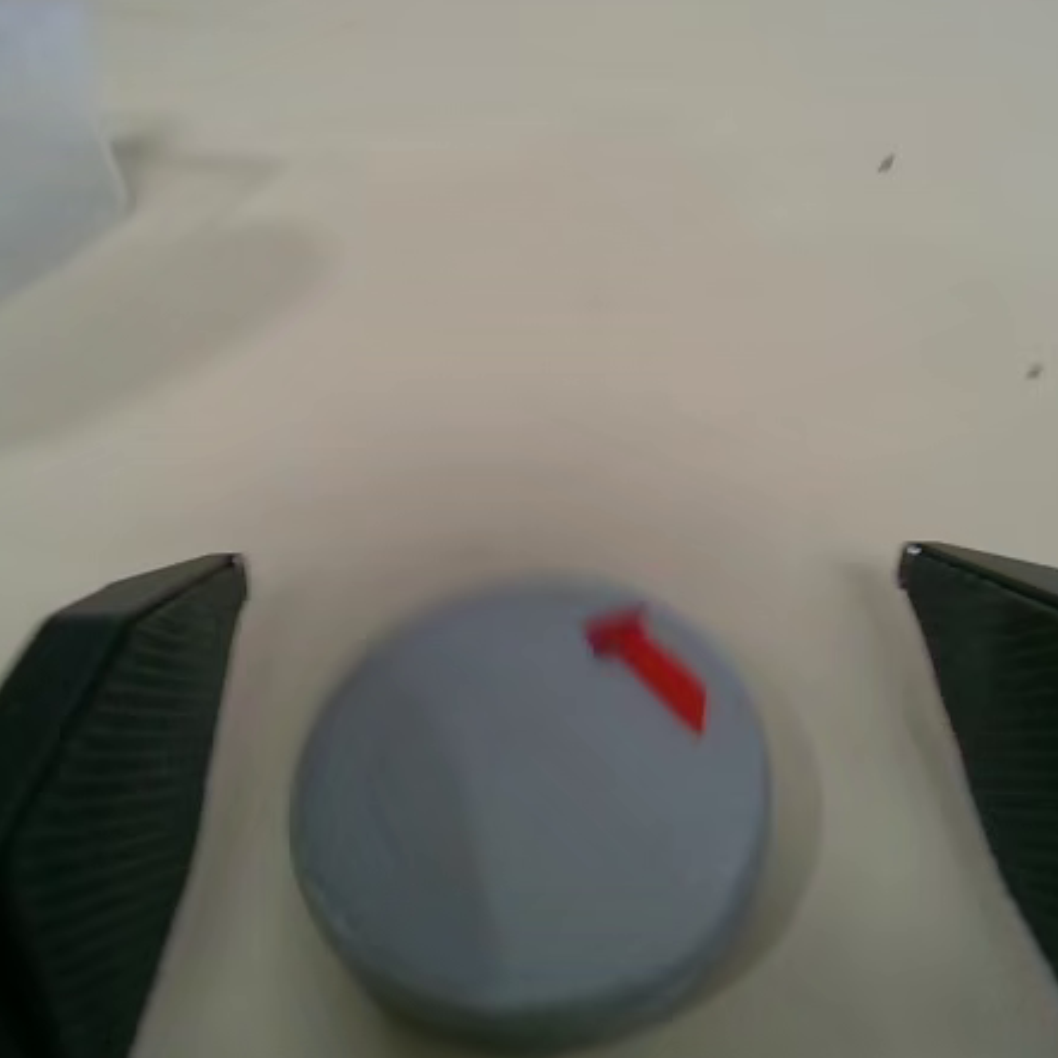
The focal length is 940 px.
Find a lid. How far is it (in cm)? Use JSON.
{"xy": [534, 812], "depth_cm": 7.9}
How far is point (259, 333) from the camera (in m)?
0.16
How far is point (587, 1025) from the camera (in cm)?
7.6
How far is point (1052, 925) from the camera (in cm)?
7.4
